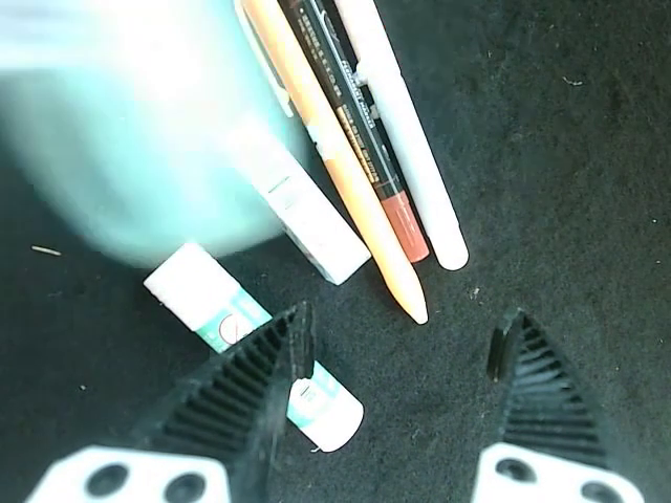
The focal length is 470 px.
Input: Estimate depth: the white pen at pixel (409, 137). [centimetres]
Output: Roughly 17.7 centimetres from the viewpoint.
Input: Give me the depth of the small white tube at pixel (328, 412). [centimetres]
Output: That's 16.5 centimetres.
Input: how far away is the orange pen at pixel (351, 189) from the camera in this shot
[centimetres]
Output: 17.1 centimetres or so.
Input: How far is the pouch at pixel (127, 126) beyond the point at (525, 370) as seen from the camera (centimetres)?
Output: Depth difference is 6.1 centimetres.
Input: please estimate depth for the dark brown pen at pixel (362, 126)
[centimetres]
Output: Somewhere near 17.4 centimetres.
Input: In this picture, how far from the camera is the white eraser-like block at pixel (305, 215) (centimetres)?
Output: 16.3 centimetres from the camera.
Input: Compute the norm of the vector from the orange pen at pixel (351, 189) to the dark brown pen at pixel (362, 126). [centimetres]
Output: My estimate is 2.4 centimetres.
